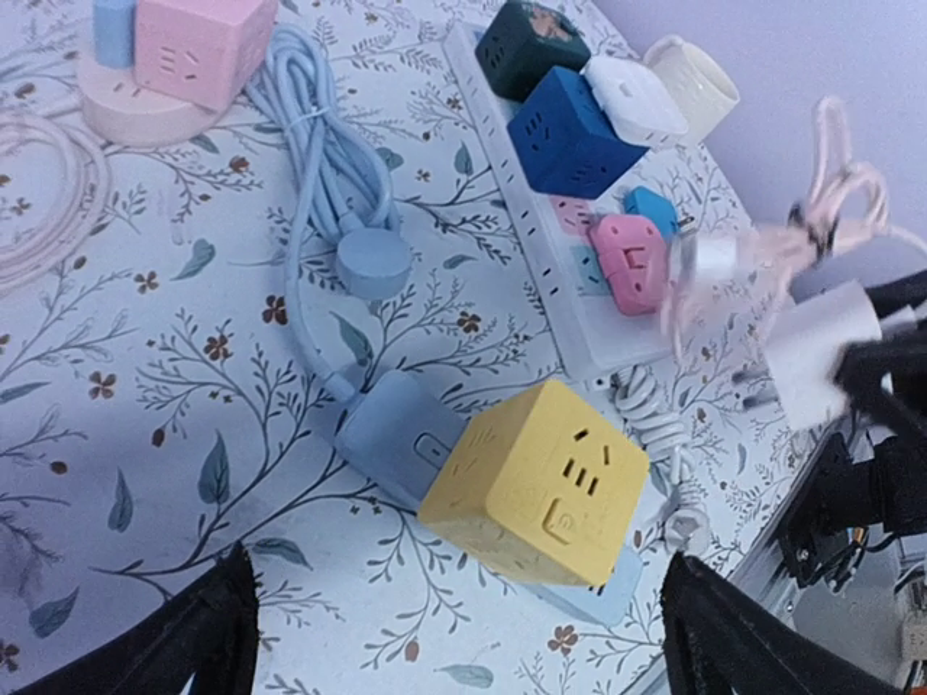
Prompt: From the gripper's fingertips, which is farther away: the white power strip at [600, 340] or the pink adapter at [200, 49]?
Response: pink adapter

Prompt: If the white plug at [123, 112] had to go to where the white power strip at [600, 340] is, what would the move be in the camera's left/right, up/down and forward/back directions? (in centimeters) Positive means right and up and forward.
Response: 25.5, -11.9, 7.6

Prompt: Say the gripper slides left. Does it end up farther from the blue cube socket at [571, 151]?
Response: Yes.

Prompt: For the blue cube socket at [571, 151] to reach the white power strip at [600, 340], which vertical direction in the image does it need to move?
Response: down

